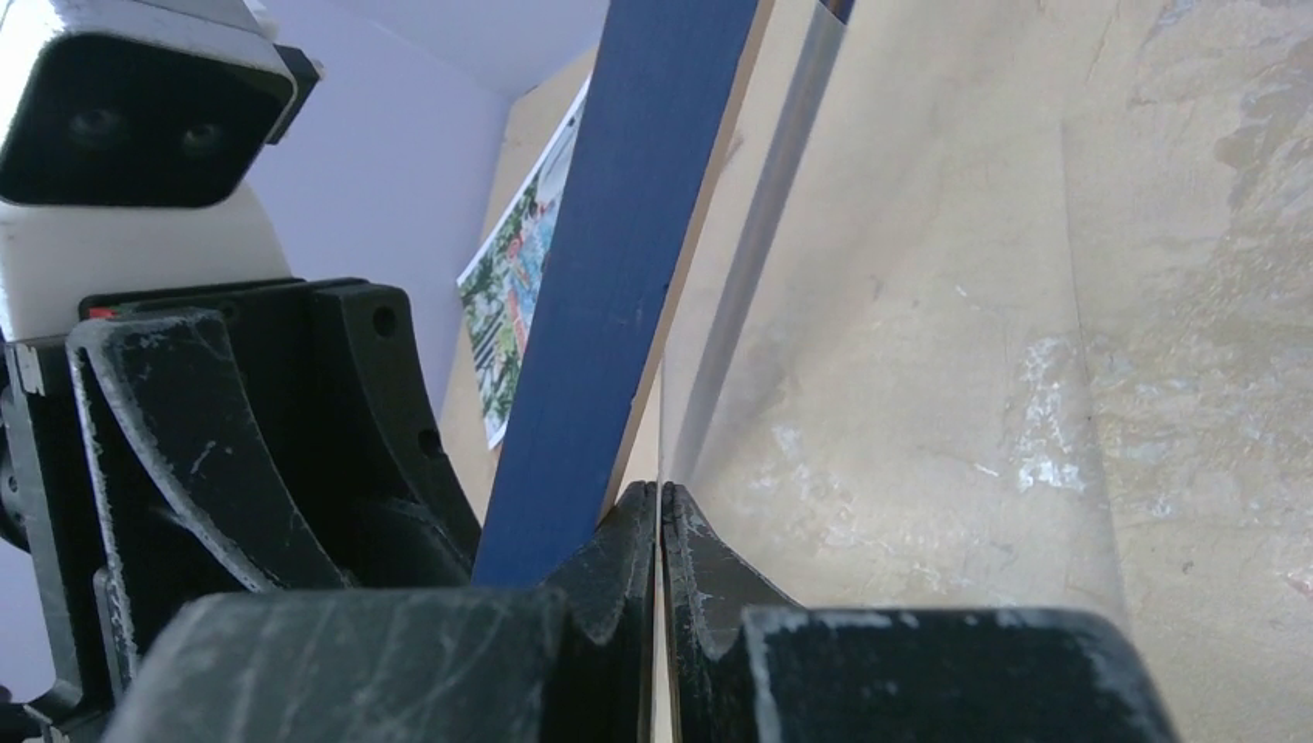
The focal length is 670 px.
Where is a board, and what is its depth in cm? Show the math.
Pixel: (677, 50)
Edges: (547, 269), (674, 307)
Size in the image = √((674 - 547)² + (307 - 269)²) = 133 px
True size ≈ 2.1 cm
Depth = focal length · true size / size in the image = 670 · 2.1 / 133 = 10.6 cm
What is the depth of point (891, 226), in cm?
41.1
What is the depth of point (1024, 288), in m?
0.341
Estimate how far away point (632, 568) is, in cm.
9.2
